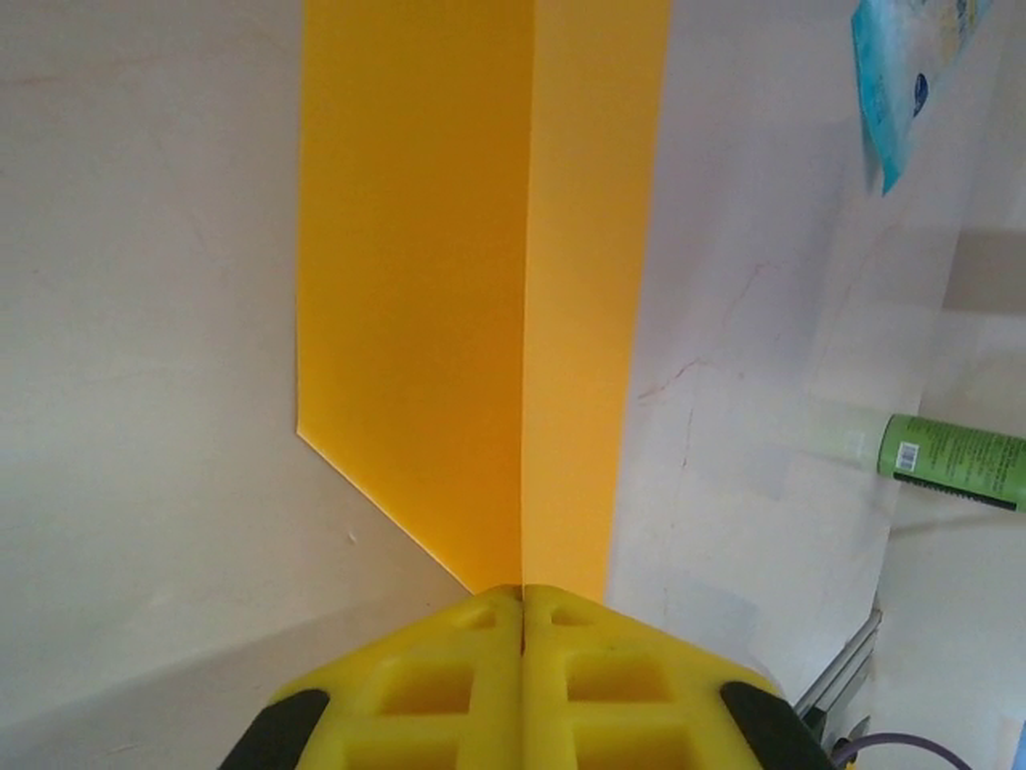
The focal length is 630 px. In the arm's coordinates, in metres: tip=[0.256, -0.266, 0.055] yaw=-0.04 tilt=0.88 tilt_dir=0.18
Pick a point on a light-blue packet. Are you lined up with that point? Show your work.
Light-blue packet: at (906, 82)
Going straight down, the gripper lands at: (361, 533)
Error right in the image ~ 0.303 m
Error up in the image ~ 0.111 m
Image right, in the arm's axes = (cos(yaw), sin(yaw)) = (cos(-0.04), sin(-0.04)) = (0.999, -0.040)
Image up, in the arm's axes = (-sin(yaw), cos(yaw)) = (0.040, 0.999)
Move = error right * image right + error up * image up = 0.303 * (0.999, -0.040) + 0.111 * (0.040, 0.999) = (0.307, 0.099) m
New position = tip + move = (0.256, -0.266) + (0.307, 0.099) = (0.563, -0.167) m
Length of the move = sqrt(0.307**2 + 0.099**2) = 0.323 m
Lined up (within 0.02 m)? 0.323 >= 0.02, so no
